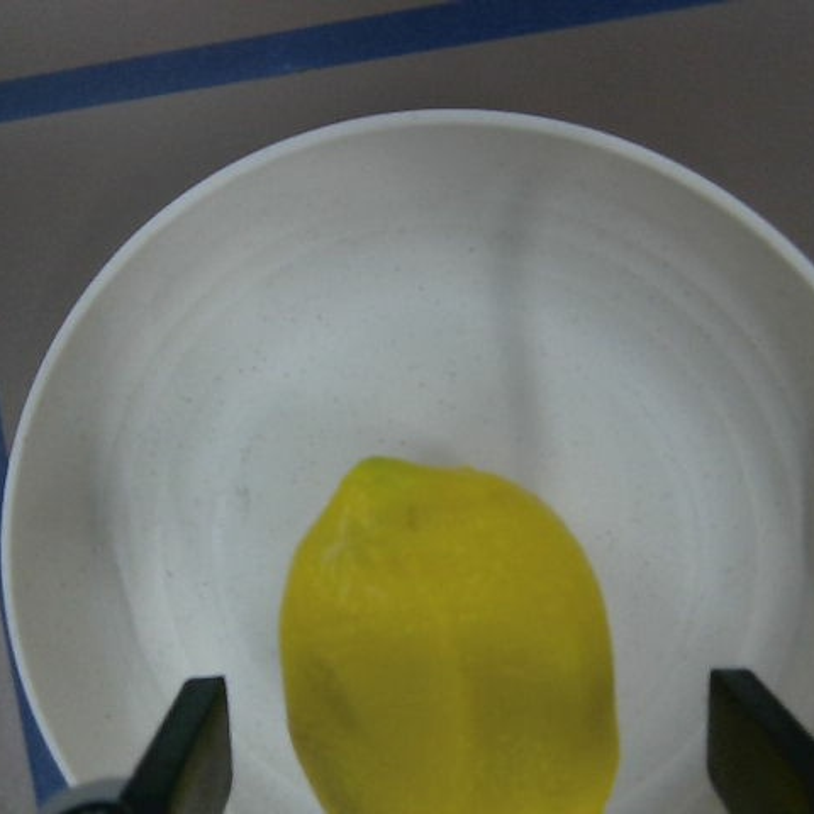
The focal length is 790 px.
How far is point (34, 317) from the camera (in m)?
0.201
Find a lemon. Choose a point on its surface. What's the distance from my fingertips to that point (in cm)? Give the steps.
Where the fingertips would meet: at (463, 691), depth ≈ 16.0 cm
Lemon: at (448, 652), depth ≈ 13.6 cm
Ahead = object depth - fingertip depth = 13.6 - 16.0 = -2.4 cm
Right of the fingertips ≈ -0.4 cm
Down from the fingertips ≈ -1.5 cm
Straight-line distance = sqrt(ahead^2 + right^2 + down^2) = sqrt((-2.4)^2 + (-0.4)^2 + (-1.5)^2) = 2.9 cm
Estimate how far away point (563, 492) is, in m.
0.185
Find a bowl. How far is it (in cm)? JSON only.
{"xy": [512, 295], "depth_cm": 18.0}
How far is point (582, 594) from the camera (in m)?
0.146
